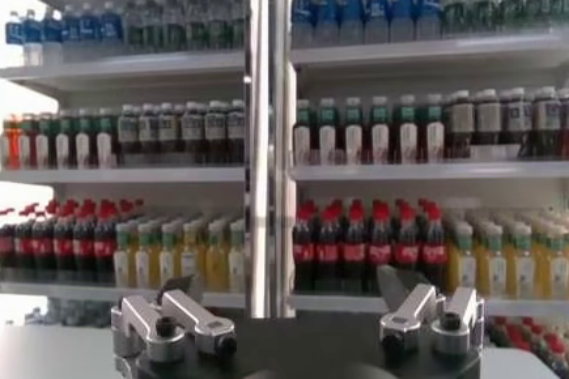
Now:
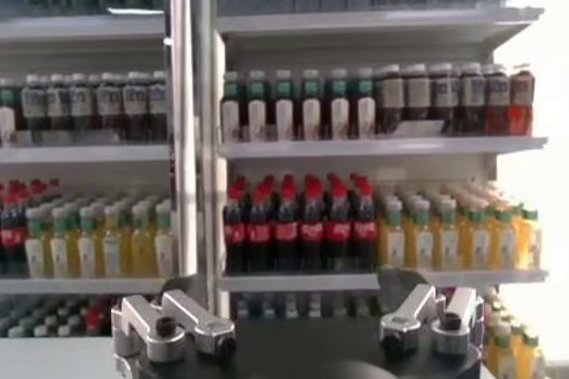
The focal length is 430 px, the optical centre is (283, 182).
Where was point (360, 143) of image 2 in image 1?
[428, 167]
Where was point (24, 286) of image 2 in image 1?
[110, 295]
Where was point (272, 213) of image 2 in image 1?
[341, 235]
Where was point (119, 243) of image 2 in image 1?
[195, 258]
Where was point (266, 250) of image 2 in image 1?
[334, 270]
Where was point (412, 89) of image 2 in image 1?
[482, 114]
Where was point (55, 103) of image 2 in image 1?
[145, 129]
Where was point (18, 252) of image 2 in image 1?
[107, 263]
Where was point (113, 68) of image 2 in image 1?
[196, 98]
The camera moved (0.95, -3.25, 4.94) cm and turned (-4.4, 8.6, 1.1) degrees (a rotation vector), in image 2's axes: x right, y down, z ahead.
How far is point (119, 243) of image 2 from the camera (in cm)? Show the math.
In image 1: (195, 258)
Lens distortion: small
With the camera's turn undone = (195, 258) rotated by (4.4, -8.6, -1.1) degrees = (128, 229)
Disparity in y = 229 - 243 = -14 px
Pixels from centre = 229 - 182 = 47 px
Depth = (focal length * move down - pixels from centre * move ahead) / disparity = (430 * (-3.25) - 47 * 4.94) / (-14) = (-1397.5 - 232.18) / (-14) = -1629.68 / (-14) = 116.4 cm
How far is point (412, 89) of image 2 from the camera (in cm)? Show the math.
In image 1: (482, 114)
Lens distortion: small
With the camera's turn undone = (482, 114) rotated by (4.4, -8.6, -1.1) degrees = (409, 81)
Disparity in y = 81 - 89 = -8 px, too small to triangulate
Estimated depth ≈ 113.7 cm
